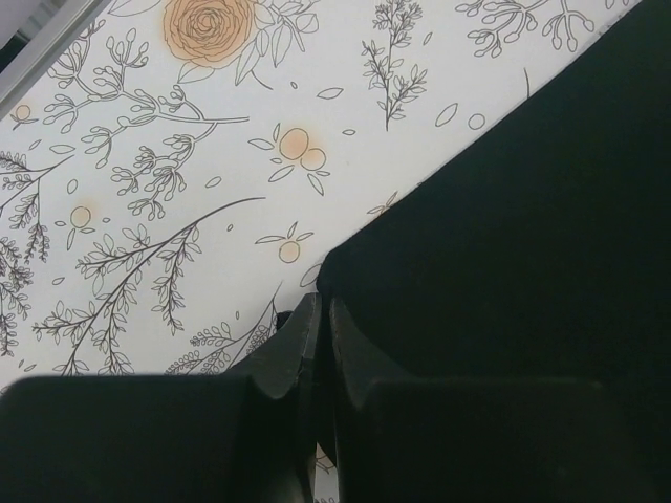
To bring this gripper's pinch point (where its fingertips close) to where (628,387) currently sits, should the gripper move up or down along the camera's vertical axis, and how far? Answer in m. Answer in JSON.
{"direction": "down", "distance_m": 0.026}

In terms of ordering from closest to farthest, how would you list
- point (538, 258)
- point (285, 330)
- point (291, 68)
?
point (285, 330), point (538, 258), point (291, 68)

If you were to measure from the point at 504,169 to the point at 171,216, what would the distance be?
128 millimetres

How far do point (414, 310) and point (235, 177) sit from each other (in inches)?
3.37

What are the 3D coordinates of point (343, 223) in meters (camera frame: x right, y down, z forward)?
(0.006, -0.012, 0.156)

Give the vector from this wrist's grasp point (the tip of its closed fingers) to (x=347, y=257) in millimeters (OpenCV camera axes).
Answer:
(9, -17, 3)

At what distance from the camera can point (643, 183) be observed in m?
0.139

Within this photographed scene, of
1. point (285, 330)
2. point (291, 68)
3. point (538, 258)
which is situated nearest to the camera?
point (285, 330)

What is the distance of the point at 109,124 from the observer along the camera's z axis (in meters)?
0.170

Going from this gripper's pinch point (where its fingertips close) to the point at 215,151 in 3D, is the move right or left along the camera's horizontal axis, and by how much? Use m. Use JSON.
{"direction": "left", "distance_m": 0.043}

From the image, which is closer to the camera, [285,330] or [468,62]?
[285,330]

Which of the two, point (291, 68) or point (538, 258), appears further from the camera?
point (291, 68)

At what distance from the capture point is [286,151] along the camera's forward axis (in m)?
0.160

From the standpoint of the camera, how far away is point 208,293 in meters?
0.160

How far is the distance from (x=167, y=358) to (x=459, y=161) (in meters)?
0.134

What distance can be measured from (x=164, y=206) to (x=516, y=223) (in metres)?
0.134

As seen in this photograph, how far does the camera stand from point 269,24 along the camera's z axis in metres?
0.165

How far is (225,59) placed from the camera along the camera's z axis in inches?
6.55

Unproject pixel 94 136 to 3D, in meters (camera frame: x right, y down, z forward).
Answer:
(-0.097, -0.050, 0.171)

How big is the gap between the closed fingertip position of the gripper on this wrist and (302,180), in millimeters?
48

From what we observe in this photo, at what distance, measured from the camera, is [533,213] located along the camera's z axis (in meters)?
0.144

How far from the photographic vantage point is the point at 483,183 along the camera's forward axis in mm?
148

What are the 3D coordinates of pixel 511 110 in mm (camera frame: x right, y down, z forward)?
(68, -54, 152)

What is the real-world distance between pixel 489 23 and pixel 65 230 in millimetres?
188

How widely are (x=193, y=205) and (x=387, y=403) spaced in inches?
5.55

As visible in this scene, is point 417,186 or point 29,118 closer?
point 417,186

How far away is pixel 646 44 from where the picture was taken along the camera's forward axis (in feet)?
0.475
